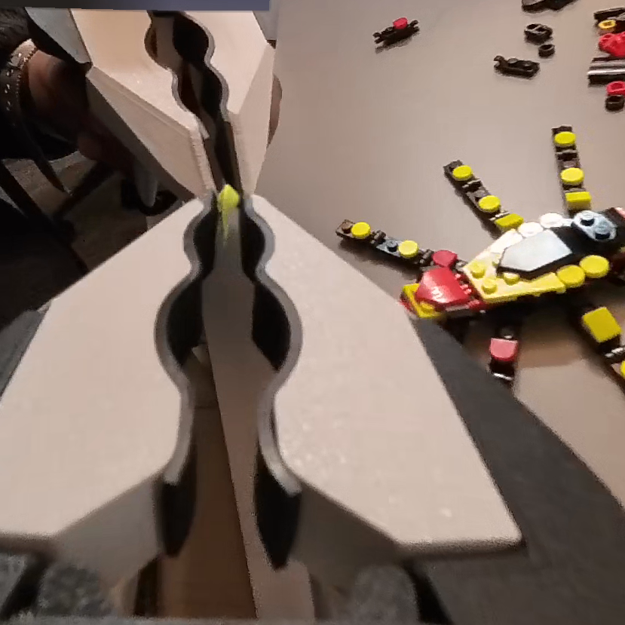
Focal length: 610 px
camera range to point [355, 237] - 27 centimetres
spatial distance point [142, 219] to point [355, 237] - 126 centimetres
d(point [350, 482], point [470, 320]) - 16 centimetres
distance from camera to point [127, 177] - 26 centimetres
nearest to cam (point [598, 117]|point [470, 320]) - point [470, 320]
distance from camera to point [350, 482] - 7 centimetres
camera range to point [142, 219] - 144 centimetres
